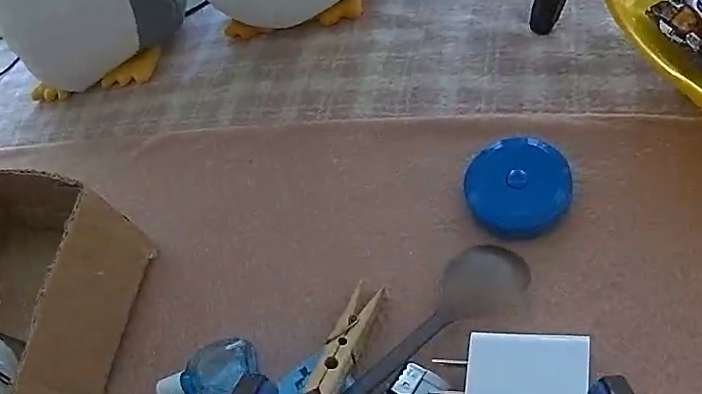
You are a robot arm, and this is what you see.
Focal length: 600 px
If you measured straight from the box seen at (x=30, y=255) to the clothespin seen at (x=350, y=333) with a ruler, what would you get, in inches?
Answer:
10.2 inches
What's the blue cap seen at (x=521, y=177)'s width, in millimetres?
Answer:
50 millimetres
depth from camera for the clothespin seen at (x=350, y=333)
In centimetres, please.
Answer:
24.8 centimetres
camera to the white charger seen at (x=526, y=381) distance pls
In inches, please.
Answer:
8.4 inches
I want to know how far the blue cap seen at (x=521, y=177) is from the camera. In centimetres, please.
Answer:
26.7 centimetres
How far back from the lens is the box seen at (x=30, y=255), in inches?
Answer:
13.4 inches
